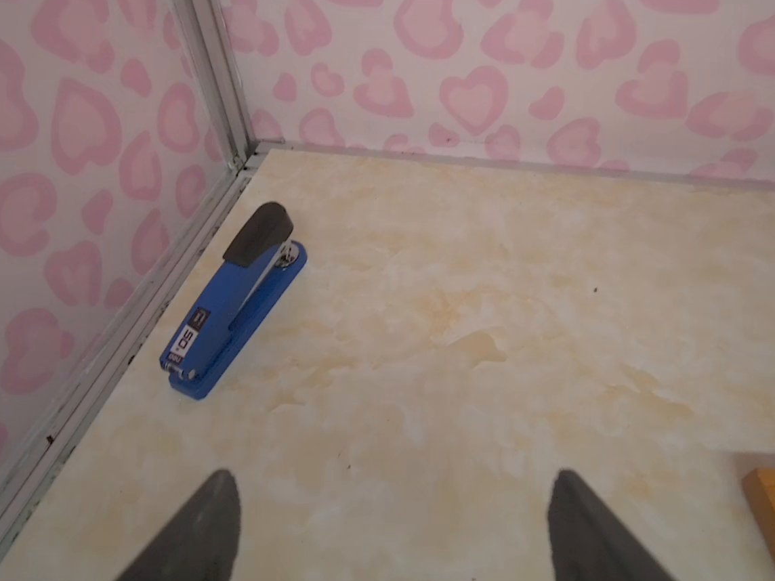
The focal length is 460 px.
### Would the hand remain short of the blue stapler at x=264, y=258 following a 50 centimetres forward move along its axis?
no

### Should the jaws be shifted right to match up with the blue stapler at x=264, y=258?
no

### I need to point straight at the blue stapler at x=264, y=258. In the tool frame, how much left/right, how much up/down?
left 10.3 centimetres, down 9.4 centimetres

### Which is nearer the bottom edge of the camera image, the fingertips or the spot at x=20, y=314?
the fingertips

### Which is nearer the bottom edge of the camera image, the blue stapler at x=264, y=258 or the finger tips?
the finger tips

